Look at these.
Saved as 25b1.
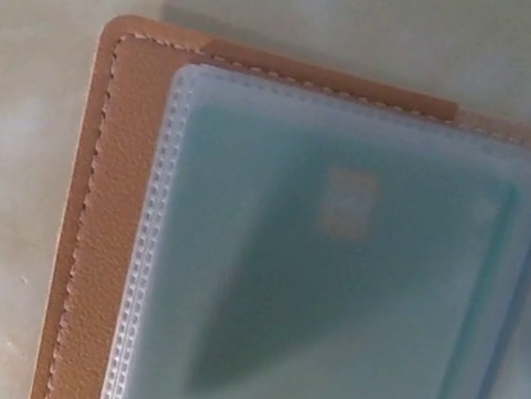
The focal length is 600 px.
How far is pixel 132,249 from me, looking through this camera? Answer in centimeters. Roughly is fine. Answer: ~10 centimetres
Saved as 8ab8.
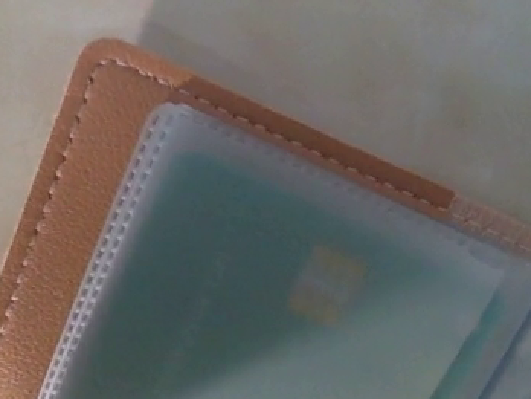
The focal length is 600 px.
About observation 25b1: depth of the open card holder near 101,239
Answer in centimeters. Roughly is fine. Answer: ~10 centimetres
